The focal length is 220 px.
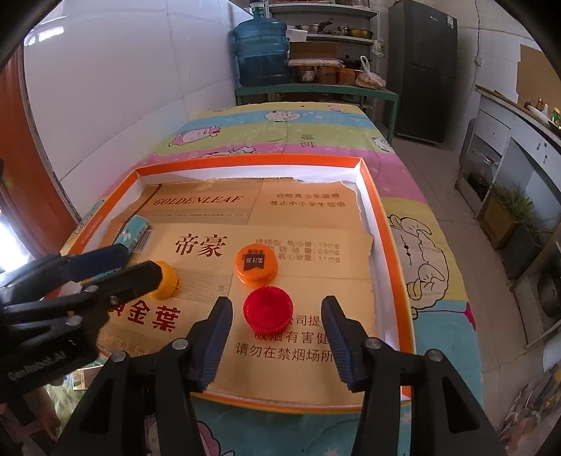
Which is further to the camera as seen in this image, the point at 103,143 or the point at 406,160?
the point at 406,160

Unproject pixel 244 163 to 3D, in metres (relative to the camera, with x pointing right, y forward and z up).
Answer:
(-0.041, 0.242, 0.074)

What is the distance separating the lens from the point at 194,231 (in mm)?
188

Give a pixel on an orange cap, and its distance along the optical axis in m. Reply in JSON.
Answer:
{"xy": [255, 263], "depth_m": 0.147}

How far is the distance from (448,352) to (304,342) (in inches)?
4.17

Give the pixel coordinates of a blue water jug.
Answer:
(261, 51)

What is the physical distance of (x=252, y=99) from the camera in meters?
1.154

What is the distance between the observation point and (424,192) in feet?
3.631

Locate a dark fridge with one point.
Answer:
(421, 70)

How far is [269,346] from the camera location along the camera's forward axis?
119 mm

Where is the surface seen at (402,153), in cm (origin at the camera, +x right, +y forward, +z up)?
(97.2, 149.3, 61.3)

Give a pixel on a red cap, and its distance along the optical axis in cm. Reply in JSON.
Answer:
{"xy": [268, 313], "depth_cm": 12.5}

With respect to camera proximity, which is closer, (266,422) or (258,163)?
(266,422)

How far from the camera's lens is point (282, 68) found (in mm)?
879

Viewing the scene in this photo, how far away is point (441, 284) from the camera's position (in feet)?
0.457

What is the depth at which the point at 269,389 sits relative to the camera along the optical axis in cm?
9.9

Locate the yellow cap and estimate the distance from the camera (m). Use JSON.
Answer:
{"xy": [166, 279], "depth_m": 0.143}

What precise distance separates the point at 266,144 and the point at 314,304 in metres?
0.273

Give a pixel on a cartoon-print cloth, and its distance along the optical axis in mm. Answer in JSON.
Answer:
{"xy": [280, 138], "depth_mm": 357}

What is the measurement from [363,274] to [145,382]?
0.148 metres

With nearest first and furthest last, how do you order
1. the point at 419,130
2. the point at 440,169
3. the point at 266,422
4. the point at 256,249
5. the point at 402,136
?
the point at 266,422
the point at 256,249
the point at 440,169
the point at 419,130
the point at 402,136

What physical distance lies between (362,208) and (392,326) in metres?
0.119

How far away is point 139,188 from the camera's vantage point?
0.262 m
